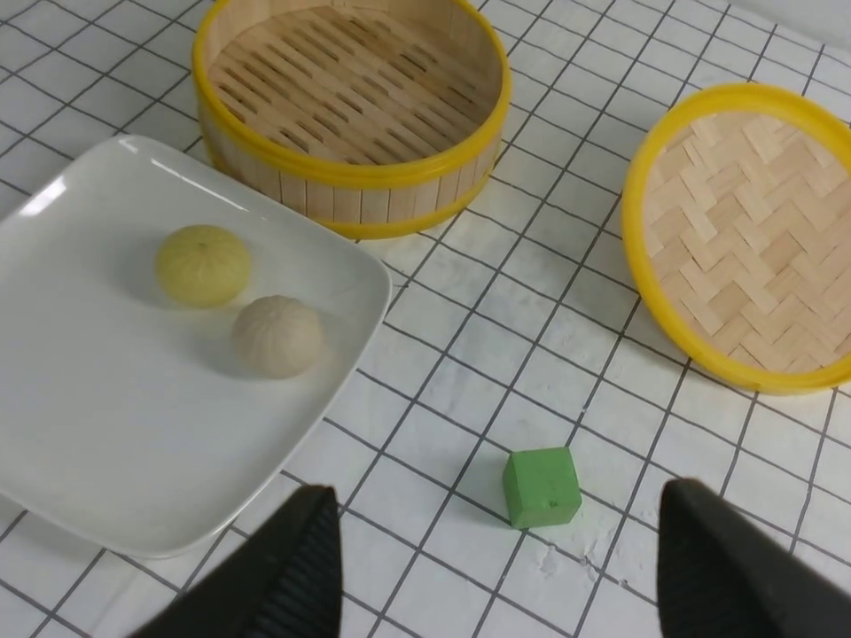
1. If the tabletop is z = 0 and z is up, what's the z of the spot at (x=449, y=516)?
0.0 in
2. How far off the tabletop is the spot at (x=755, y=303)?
0.6 in
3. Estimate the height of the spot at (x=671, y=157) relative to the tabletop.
2.6 in
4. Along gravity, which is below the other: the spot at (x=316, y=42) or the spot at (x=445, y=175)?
the spot at (x=316, y=42)
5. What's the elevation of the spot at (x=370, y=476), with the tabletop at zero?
0.0 in
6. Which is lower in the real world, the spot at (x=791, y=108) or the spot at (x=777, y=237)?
the spot at (x=777, y=237)
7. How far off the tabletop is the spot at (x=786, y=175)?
1.8 in
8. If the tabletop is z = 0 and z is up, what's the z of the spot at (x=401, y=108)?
1.0 in
